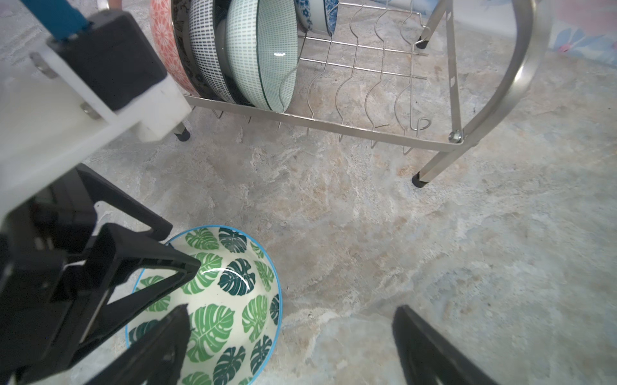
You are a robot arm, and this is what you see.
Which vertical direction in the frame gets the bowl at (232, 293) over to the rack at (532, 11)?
Up

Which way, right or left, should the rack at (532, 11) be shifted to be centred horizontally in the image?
Left

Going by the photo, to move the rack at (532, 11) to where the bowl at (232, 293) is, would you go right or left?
Left

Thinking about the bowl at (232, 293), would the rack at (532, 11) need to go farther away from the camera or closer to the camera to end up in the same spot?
Farther

